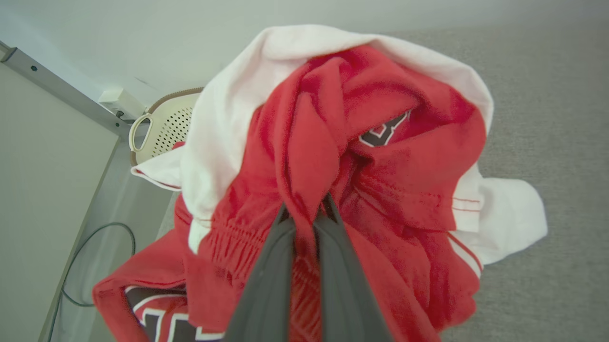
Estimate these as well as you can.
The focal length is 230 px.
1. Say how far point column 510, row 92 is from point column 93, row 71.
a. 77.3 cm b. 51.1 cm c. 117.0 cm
a
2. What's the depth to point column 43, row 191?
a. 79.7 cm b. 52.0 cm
b
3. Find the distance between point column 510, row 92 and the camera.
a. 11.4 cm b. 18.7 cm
b
